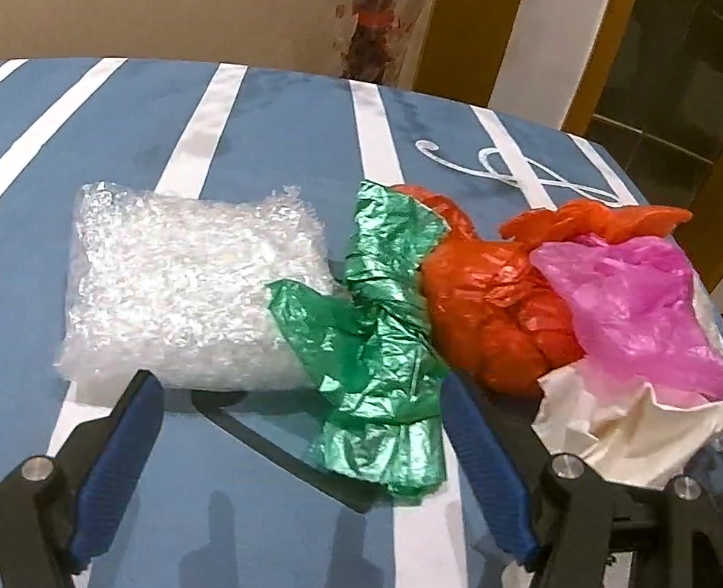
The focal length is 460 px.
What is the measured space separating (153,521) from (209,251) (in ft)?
0.352

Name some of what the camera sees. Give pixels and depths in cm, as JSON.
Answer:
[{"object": "green bag", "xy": [381, 328], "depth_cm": 18.8}, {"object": "bubble wrap pack", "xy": [188, 291], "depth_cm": 16.4}, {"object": "pink bag", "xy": [632, 305], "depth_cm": 14.8}, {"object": "cream-white bag", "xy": [632, 424], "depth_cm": 12.9}, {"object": "orange bag", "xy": [492, 313], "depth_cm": 18.6}]

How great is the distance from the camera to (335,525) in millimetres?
150

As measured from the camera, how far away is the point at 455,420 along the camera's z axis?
108 millimetres

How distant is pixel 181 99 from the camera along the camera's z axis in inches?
13.19

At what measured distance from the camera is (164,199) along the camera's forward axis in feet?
0.617

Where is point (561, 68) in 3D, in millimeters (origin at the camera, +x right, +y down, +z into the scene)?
(441, -462, 815)

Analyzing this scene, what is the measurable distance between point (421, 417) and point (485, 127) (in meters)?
0.340

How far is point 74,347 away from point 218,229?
0.254 feet

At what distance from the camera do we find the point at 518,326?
0.609 feet

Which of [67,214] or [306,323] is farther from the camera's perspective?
[67,214]

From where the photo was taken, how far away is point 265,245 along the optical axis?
186mm

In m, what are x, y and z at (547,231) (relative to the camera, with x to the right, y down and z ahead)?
(0.106, -0.033, 0.241)

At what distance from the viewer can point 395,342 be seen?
184mm

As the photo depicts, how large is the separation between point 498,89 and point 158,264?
88.1 cm

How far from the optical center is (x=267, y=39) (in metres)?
0.745

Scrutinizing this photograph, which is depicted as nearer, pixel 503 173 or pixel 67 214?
pixel 67 214

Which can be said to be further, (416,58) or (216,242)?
(416,58)
